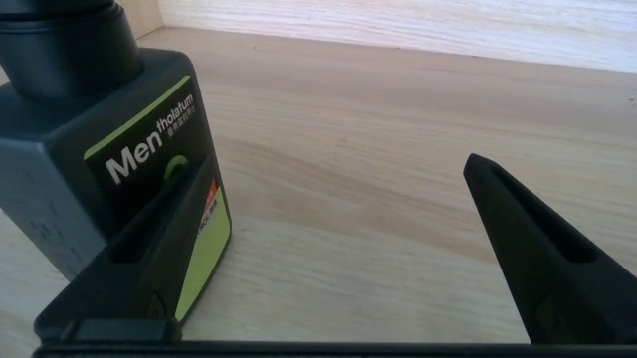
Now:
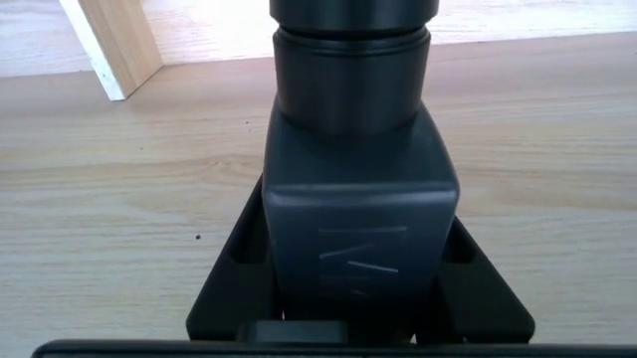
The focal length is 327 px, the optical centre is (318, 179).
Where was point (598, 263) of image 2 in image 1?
[415, 305]
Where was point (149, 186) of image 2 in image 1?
hidden
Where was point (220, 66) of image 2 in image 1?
[210, 35]
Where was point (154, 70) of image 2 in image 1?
[151, 28]
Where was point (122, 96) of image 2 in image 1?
hidden
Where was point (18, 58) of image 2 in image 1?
out of view
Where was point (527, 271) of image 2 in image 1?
[340, 295]
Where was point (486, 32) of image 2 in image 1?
[480, 47]
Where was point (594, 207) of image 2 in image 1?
[455, 251]
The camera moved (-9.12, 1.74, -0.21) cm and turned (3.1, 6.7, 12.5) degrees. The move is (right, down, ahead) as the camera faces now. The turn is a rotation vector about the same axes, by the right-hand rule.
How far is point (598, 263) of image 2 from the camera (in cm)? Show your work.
Same point in image 1: (415, 305)
Lens distortion: small
With the camera's turn undone = (415, 305) rotated by (-3.1, -6.7, -12.5) degrees = (403, 301)
Disparity in x = 403 - 598 = -195 px
Pixels from centre = 403 - 318 = 85 px
Depth = (focal length * move right - pixels from centre * move ahead) / disparity = (327 * (-9.12) - 85 * (-0.21)) / (-195) = (-2982.24 - (-17.85)) / (-195) = -2964.39 / (-195) = 15.2 cm
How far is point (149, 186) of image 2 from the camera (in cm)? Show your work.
Same point in image 1: hidden, so can't triangulate
Depth by eye ~ 22.0 cm
